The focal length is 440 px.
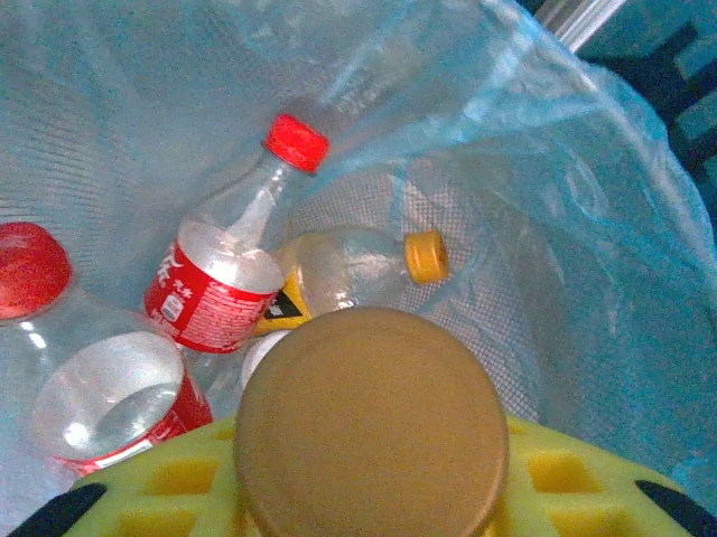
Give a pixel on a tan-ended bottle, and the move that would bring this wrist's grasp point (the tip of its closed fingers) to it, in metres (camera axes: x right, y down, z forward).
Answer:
(370, 392), offset (0.000, -0.018, -0.033)

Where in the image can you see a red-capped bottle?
[101, 403]

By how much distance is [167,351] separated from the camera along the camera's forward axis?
7.31 inches

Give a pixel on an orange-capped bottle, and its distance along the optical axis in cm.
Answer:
(359, 269), 26.9 cm

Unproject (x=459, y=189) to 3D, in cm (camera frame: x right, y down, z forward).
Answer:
(5.2, -4.4, 23.1)

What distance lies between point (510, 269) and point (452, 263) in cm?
4.1

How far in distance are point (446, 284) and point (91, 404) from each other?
186 millimetres

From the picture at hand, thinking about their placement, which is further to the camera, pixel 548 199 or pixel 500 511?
pixel 548 199

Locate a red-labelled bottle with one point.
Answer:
[219, 280]

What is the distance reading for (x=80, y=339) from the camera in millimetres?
157

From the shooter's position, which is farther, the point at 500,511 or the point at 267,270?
the point at 267,270

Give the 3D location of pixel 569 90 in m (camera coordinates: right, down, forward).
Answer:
(0.084, -0.073, 0.174)

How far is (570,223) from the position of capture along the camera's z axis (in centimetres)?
18.8

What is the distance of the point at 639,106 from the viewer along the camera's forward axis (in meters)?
0.17

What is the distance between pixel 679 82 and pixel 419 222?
257mm

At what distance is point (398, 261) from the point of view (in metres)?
0.27

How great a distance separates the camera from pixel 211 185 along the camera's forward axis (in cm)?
23.2

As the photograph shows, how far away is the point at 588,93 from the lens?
17.2cm

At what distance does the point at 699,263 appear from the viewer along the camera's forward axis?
5.88 inches

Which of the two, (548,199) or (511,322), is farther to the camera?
(511,322)
